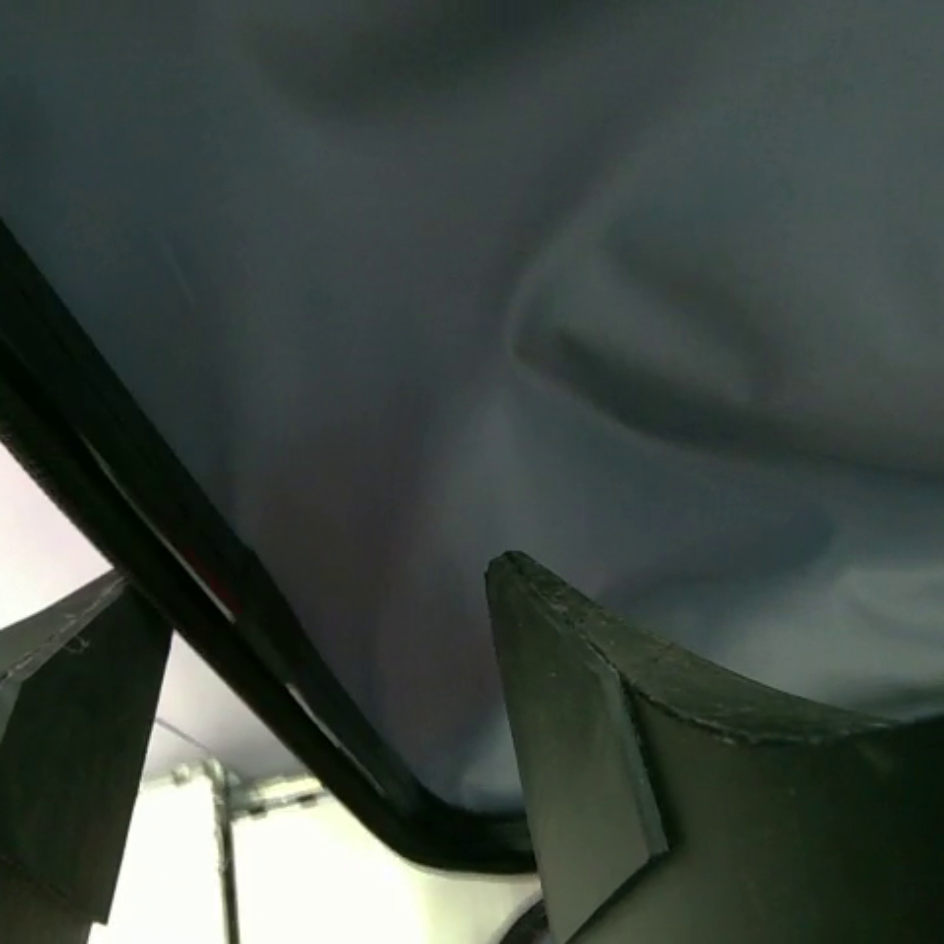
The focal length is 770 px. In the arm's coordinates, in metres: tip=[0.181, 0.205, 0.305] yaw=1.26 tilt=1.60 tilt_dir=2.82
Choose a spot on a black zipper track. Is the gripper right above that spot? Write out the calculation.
Black zipper track: at (262, 653)
Going straight down, the gripper lands at: (452, 838)
Gap right in the image ≈ -0.021 m
Gap up in the image ≈ -0.005 m, ignoring height (the point only appears above the landing spot because of the viewpoint)
Image right, in the arm's axes = (cos(yaw), sin(yaw)) = (cos(1.26), sin(1.26)) = (0.306, 0.952)
Image up, in the arm's axes = (-sin(yaw), cos(yaw)) = (-0.952, 0.306)
Move = gap right * image right + gap up * image up = -0.021 * (0.306, 0.952) + (-0.005) * (-0.952, 0.306) = (-0.002, -0.022) m
New position = tip + move = (0.181, 0.205) + (-0.002, -0.022) = (0.179, 0.183) m
Distance to move = sqrt((-0.002)^2 + (-0.022)^2) = 0.022 m
Lined up (within 0.02 m)? 0.022 >= 0.02, so no
